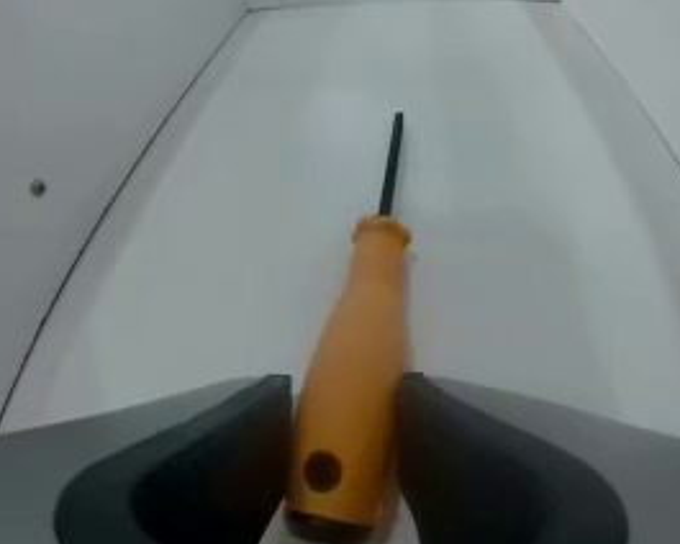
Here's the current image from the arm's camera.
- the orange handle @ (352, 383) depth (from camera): 4.3 inches
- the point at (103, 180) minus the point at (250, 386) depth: 3.4 inches
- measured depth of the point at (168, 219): 7.1 inches
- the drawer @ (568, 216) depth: 5.9 inches
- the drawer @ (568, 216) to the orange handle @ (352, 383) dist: 4.5 inches
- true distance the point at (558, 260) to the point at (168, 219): 6.9 inches
